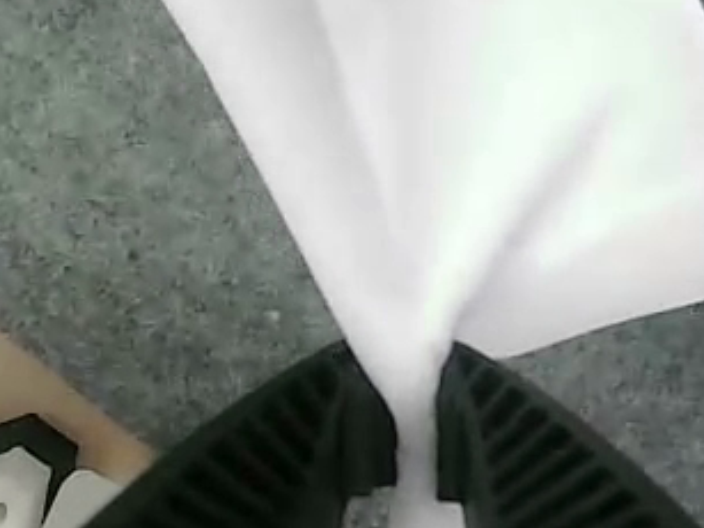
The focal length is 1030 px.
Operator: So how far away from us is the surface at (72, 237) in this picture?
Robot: 22.9 cm from the camera.
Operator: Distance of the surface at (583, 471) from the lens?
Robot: The depth is 10.6 cm.
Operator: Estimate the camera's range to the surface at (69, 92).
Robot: Somewhere near 22.2 cm.
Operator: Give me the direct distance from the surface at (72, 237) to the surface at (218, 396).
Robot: Roughly 4.6 cm in a straight line.
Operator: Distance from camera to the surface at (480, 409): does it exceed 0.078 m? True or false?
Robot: True
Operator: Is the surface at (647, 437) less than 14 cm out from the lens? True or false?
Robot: False
